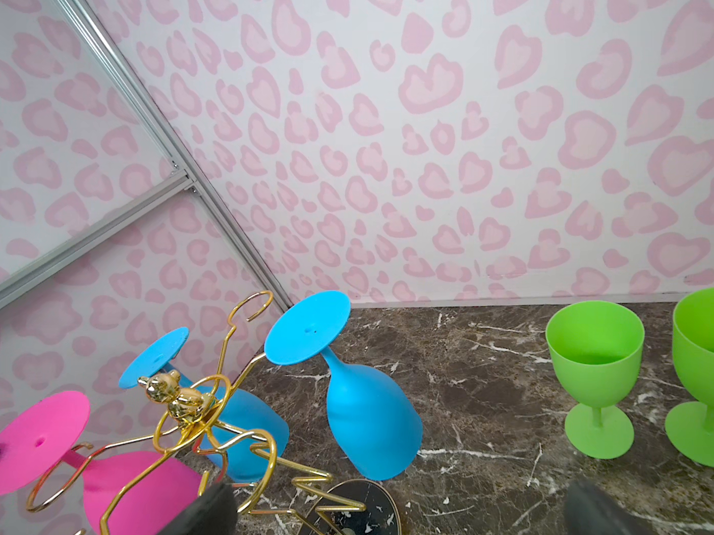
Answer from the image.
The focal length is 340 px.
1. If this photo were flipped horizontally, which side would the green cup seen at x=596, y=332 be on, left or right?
left
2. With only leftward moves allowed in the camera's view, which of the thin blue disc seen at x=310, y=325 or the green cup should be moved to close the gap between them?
the green cup
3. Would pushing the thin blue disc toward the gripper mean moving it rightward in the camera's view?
yes
